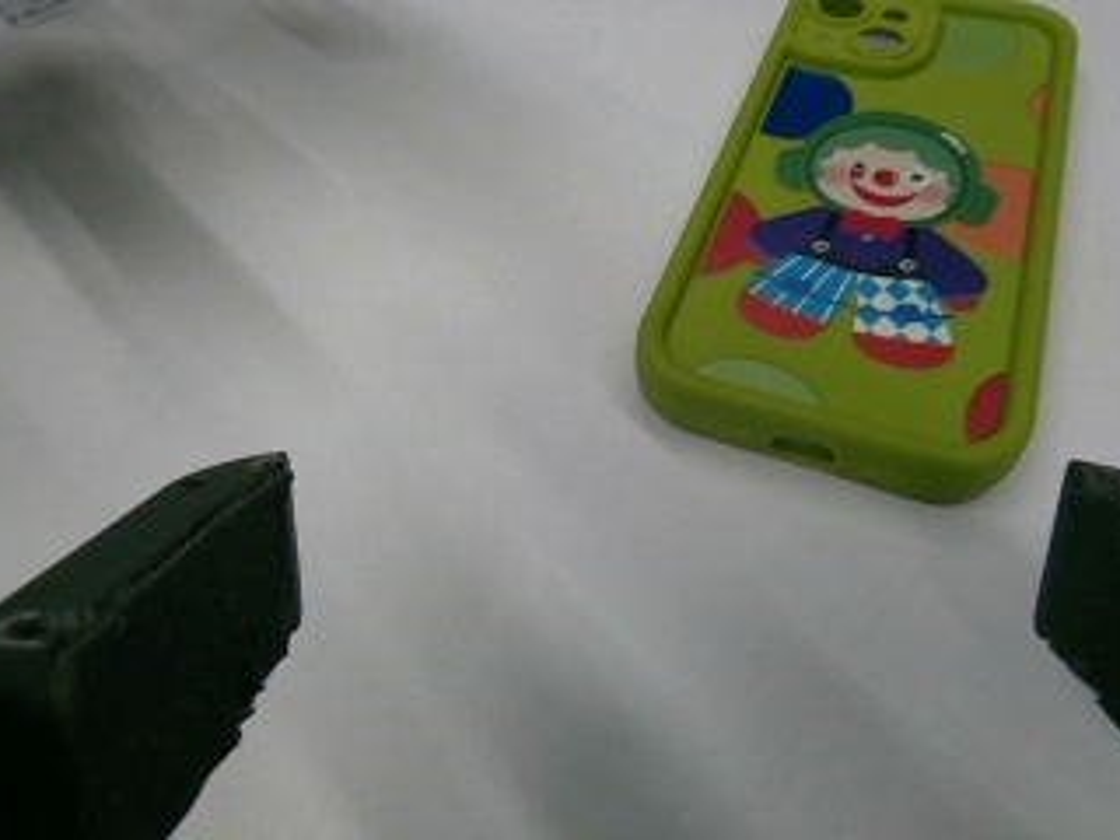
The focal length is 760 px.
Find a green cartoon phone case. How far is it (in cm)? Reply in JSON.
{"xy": [841, 337], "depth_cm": 15.0}
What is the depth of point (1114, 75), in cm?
20.0
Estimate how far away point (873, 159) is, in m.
0.18
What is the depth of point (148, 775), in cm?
6.1
